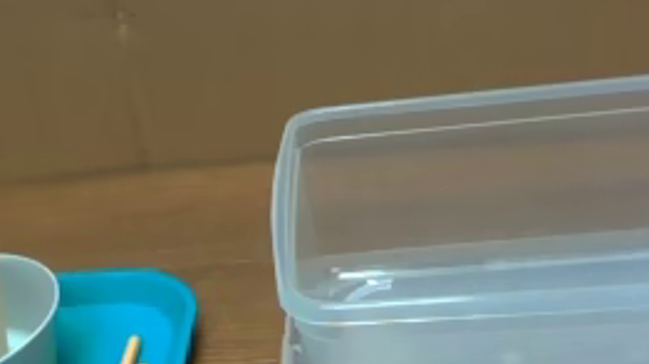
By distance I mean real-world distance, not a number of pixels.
Please compute the straight-line distance between the spot at pixel (251, 315) and the spot at pixel (204, 3).
0.254 m.
distance camera the spot at pixel (600, 172)
0.449 m.
How do the spot at pixel (407, 6) and the spot at pixel (187, 300) compare, which is closer to the camera?
The spot at pixel (187, 300).
So how far away from us is the spot at pixel (251, 315) in this picture?
0.454 m.
Which one is more in the foreground, the spot at pixel (65, 258) or the spot at pixel (105, 112)?
The spot at pixel (65, 258).
What's the distance to the spot at pixel (204, 3) from the camera position?
0.591 m.
